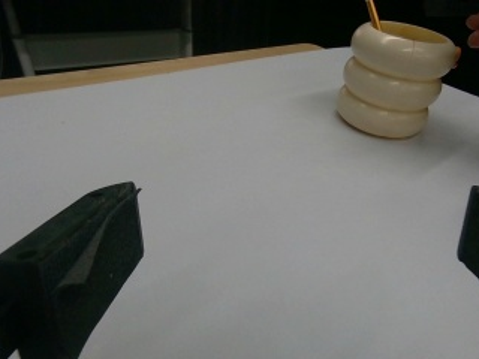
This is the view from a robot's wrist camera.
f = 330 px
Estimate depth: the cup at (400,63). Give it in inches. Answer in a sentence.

The cup at (400,63) lies at roughly 11.5 in from the camera.

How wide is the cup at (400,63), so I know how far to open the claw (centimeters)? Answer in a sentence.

The real-world width of the cup at (400,63) is close to 9.7 cm.

